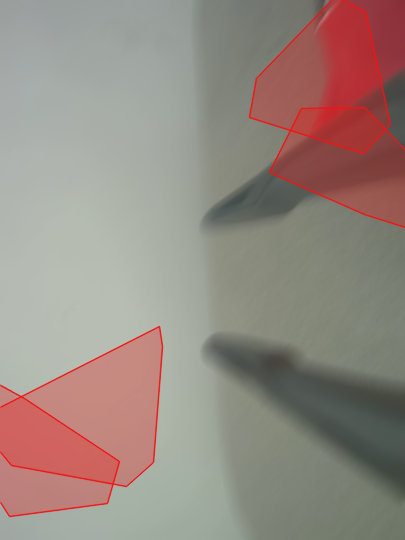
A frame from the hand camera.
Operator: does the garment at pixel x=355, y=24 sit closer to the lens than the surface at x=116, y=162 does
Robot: Yep.
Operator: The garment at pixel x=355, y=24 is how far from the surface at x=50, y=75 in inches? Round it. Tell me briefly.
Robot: Around 27 in.
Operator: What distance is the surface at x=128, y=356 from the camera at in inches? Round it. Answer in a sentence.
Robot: The depth is 24 in.
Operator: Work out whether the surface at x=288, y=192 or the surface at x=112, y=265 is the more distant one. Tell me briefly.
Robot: Probably the surface at x=112, y=265.
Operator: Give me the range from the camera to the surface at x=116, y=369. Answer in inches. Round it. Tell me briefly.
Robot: 24 in from the camera.
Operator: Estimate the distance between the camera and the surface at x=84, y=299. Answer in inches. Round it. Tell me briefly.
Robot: Roughly 23 in from the viewpoint.
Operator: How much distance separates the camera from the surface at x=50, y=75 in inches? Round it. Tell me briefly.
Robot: Roughly 24 in from the viewpoint.
